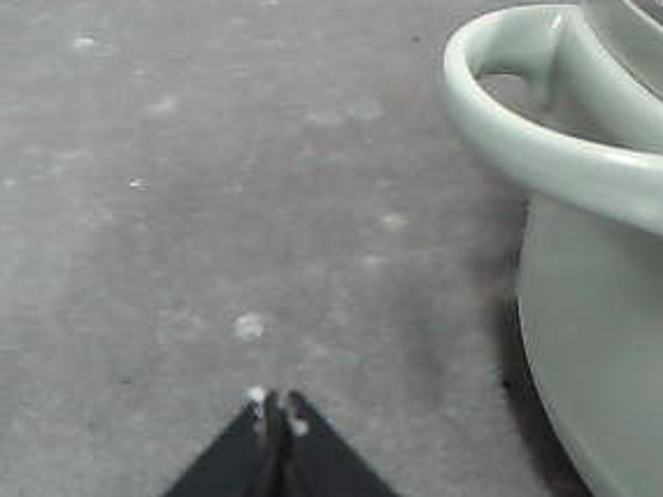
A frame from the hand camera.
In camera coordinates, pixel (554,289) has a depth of 26.0 centimeters.
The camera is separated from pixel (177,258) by 36.6 centimeters.
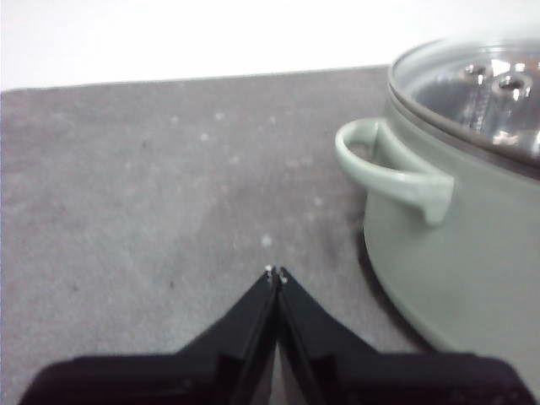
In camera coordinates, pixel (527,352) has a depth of 17.4 centimeters.
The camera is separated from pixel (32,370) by 24.3 centimeters.
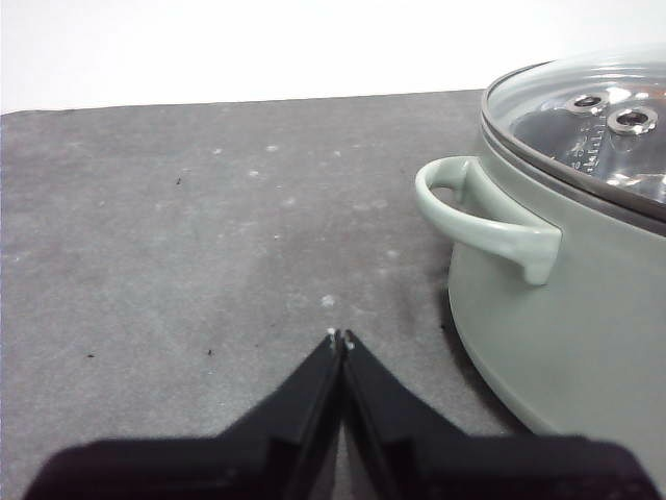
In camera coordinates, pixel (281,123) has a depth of 64.8 centimeters.
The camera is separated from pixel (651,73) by 30.1 centimeters.
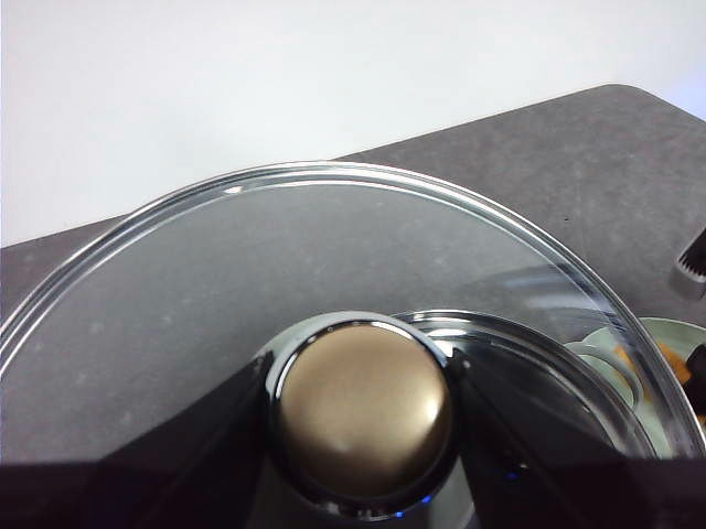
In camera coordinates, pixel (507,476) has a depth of 8.9 centimeters.
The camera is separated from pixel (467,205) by 19.1 centimeters.
